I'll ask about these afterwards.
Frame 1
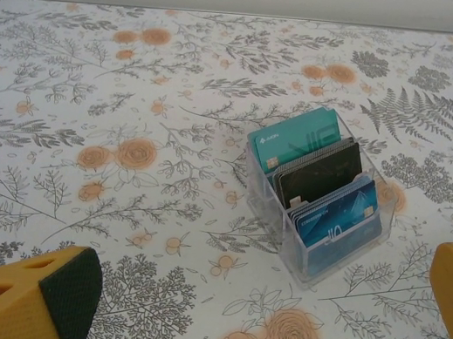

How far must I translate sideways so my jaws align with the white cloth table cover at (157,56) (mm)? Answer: left 138
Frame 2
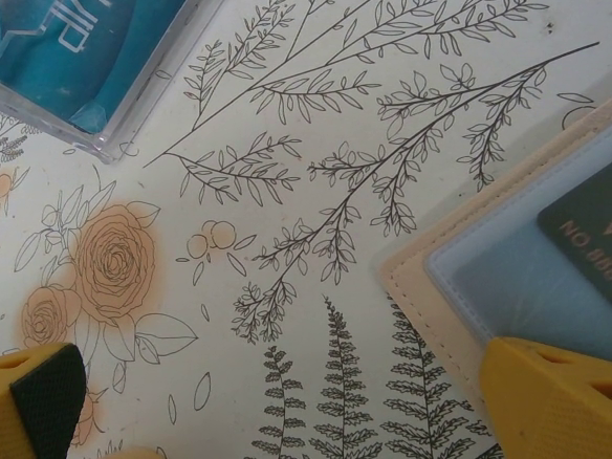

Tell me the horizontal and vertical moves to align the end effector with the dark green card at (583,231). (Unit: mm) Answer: right 69, up 27
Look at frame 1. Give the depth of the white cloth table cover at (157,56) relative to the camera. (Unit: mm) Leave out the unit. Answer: 452
